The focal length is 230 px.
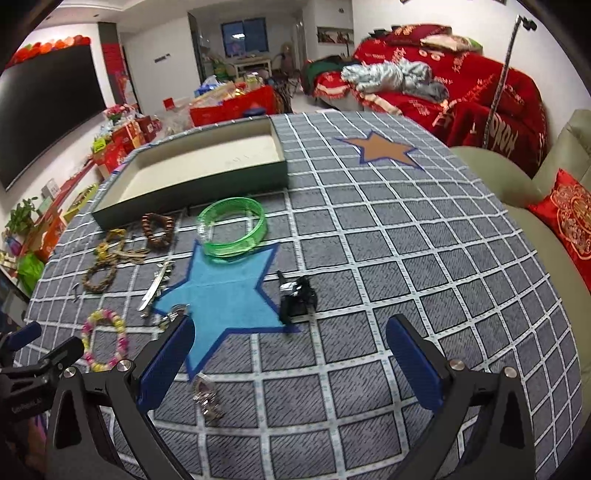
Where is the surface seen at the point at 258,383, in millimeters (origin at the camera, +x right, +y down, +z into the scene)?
(-20, 86, 131)

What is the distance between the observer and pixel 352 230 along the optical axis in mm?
213

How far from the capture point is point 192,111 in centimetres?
70.9

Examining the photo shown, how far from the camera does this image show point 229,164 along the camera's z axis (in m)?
0.317

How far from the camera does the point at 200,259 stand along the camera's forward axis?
20.5cm

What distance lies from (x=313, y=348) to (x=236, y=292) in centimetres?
7.5

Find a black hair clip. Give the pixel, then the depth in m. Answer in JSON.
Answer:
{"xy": [297, 297], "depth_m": 0.159}

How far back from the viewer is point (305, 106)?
7.880 ft

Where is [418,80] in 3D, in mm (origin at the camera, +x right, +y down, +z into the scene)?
(910, -1216, 1062)

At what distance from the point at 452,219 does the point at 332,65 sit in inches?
111.61

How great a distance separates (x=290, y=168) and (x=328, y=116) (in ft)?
0.878

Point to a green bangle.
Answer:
[233,229]

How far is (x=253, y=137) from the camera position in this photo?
386mm

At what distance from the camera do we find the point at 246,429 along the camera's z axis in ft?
0.360

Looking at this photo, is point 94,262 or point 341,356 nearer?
point 341,356

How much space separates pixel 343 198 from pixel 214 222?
14.5 cm

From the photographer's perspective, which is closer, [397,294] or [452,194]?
[397,294]

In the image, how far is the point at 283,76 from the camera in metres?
0.829
